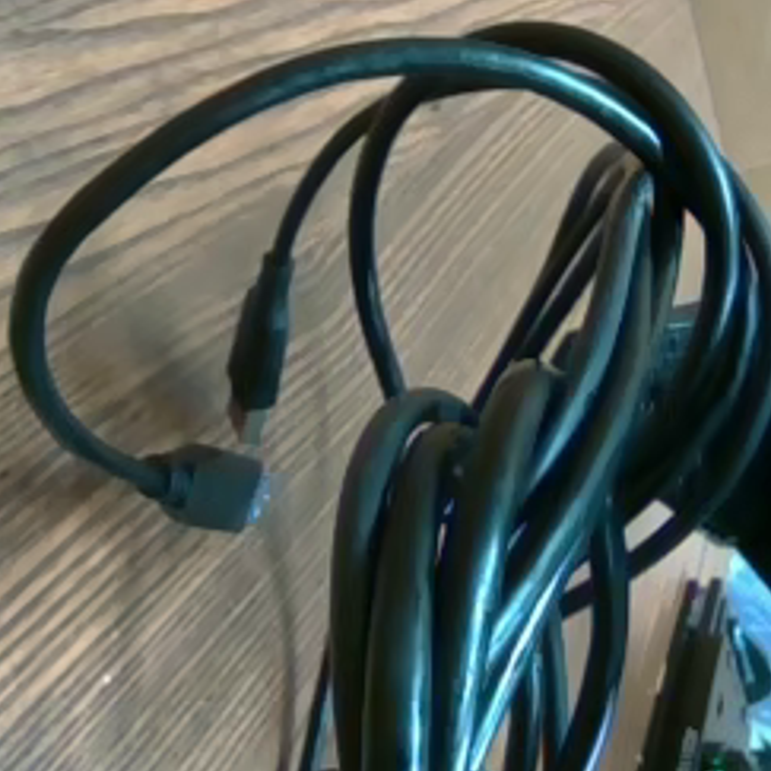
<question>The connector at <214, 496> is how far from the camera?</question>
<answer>21.7 cm.</answer>
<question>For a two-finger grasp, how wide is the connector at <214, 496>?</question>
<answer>2.1 cm.</answer>
